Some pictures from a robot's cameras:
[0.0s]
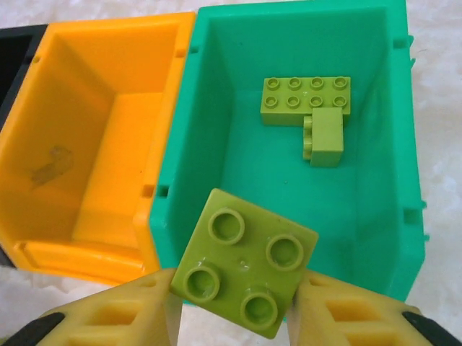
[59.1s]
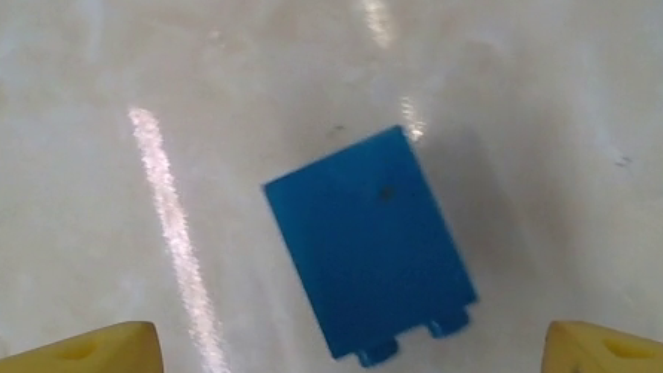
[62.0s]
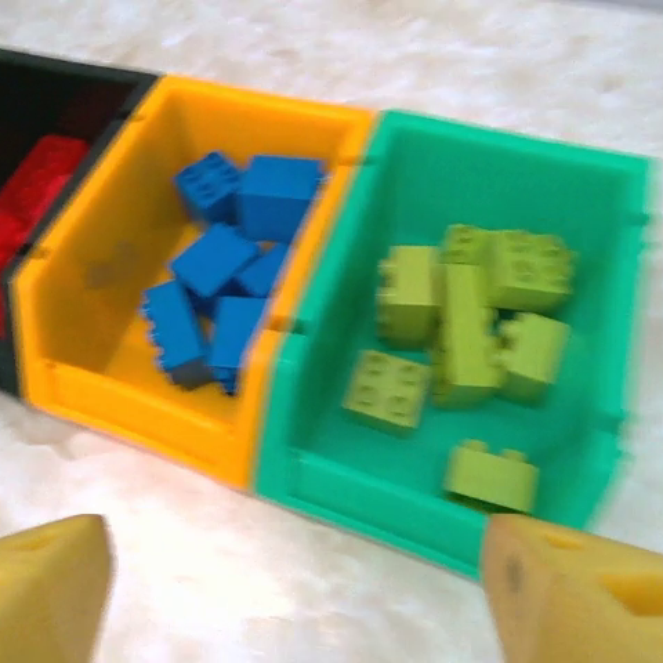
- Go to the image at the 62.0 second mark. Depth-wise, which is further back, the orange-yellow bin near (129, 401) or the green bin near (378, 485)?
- The orange-yellow bin
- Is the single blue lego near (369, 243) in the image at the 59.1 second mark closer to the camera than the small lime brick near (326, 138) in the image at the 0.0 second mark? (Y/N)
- Y
